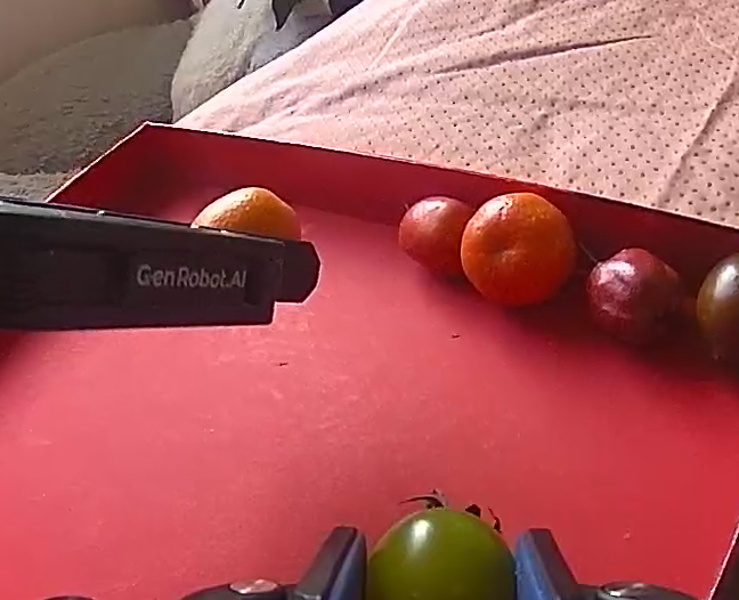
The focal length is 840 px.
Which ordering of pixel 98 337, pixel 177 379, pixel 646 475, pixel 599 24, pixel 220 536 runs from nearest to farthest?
pixel 646 475 → pixel 220 536 → pixel 177 379 → pixel 98 337 → pixel 599 24

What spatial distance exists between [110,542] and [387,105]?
269 mm

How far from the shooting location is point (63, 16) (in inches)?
49.94

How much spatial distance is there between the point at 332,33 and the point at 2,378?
30.0 cm

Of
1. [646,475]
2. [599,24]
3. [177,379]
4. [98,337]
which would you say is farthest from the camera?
[599,24]

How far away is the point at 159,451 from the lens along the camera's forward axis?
303 mm

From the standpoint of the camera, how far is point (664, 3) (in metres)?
0.460

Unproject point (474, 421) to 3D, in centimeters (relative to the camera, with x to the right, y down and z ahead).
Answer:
(3.5, 4.0, 27.9)

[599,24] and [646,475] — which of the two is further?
[599,24]

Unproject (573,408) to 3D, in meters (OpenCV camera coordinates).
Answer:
(0.066, 0.035, 0.271)

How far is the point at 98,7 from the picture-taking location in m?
1.309

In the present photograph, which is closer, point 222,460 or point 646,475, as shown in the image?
point 646,475

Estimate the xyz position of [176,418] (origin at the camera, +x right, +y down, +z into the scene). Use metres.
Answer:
(-0.073, 0.044, 0.314)

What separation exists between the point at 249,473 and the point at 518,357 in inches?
3.99

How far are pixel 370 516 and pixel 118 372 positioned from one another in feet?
0.449

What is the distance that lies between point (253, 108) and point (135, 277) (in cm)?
34.3

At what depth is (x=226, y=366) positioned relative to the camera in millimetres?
328

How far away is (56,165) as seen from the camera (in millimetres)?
1036

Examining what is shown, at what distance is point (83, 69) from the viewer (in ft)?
3.692

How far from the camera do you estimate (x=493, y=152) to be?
39.3 cm

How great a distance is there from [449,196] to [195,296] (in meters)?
0.189

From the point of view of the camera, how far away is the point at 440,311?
32.1 cm

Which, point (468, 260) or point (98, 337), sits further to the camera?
point (98, 337)
